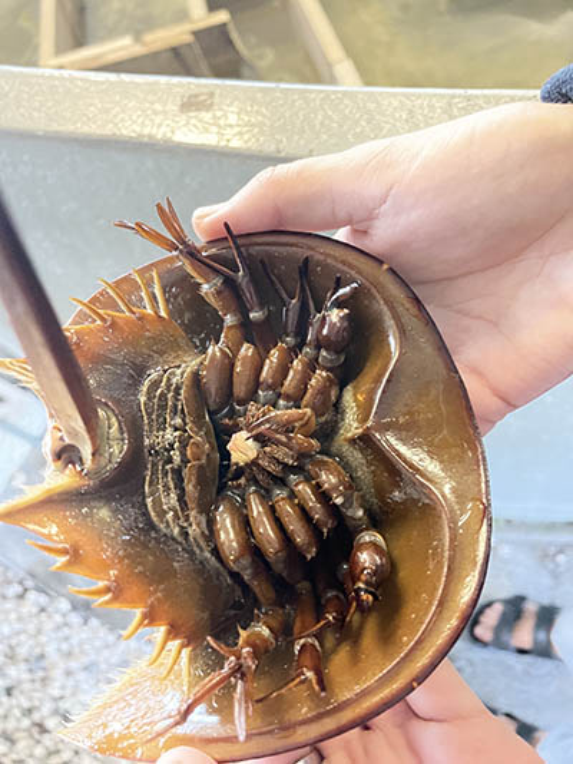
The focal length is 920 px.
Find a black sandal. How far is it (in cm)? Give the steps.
Position in the image: (510, 624)
Edge pixels: (472, 619), (550, 632)
Apparent size = √((550 - 472)² + (632 - 619)²) = 79 px
Real size ≈ 10.0 cm
Depth = focal length × real size / apparent size = 920 × 10.0 / 79 = 116.5 cm
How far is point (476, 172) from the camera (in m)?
0.827
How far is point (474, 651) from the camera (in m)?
1.154
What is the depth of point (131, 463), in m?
0.638
